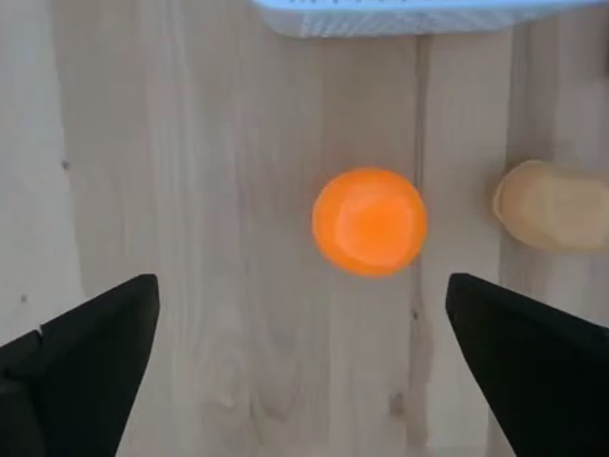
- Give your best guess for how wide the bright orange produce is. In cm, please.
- Edge to edge, the bright orange produce spans 5.1 cm.
